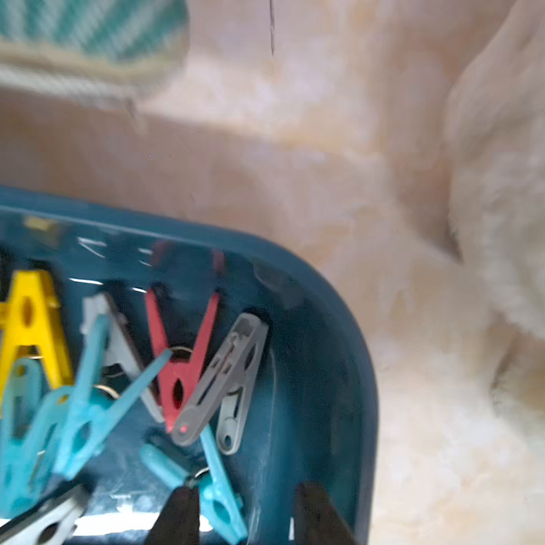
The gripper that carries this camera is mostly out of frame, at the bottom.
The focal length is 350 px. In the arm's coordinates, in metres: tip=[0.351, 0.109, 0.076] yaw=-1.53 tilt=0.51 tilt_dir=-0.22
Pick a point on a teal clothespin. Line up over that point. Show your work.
Teal clothespin: pixel (220, 494)
Spot straight below the gripper: (224, 439)
Gap right in the picture ≈ -0.002 m
Gap up in the picture ≈ -0.021 m
Picture right, in the arm's axes = (cos(yaw), sin(yaw)) = (cos(-1.53), sin(-1.53)) = (0.041, -0.999)
Picture up, in the arm's axes = (-sin(yaw), cos(yaw)) = (0.999, 0.041)
Move = gap right × picture right + gap up × picture up = -0.002 × (0.041, -0.999) + (-0.021) × (0.999, 0.041) = (-0.021, 0.001) m
Target = tip + move = (0.351, 0.109) + (-0.021, 0.001) = (0.330, 0.110) m
Length of the move = √((-0.021)² + 0.001²) = 0.021 m
Lined up already (within 0.02 m)? 0.021 ≥ 0.02, so no
